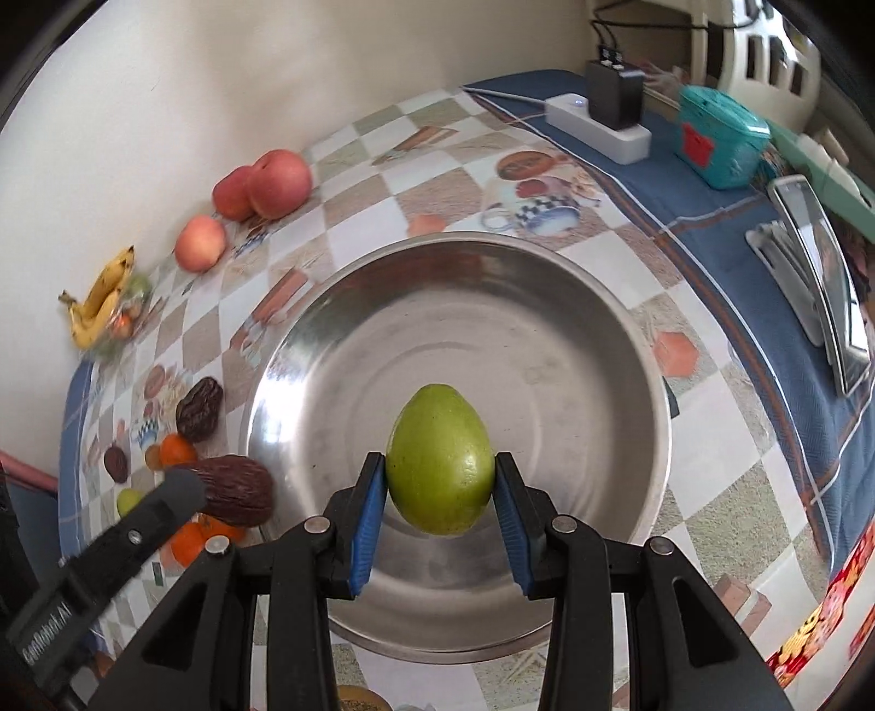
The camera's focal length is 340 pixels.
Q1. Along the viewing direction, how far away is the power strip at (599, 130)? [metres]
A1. approx. 0.224m

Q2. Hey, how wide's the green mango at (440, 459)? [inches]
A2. approx. 1.5in

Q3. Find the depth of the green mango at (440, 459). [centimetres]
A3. approx. 10.5cm

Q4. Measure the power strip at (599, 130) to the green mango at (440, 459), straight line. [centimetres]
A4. approx. 32.0cm

